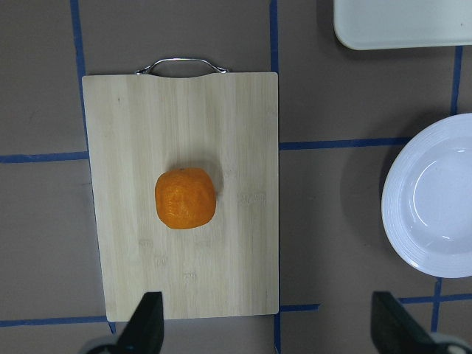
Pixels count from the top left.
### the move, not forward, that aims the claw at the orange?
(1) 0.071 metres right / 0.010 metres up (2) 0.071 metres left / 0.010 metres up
2

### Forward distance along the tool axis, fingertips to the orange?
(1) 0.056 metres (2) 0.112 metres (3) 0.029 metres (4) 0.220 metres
4

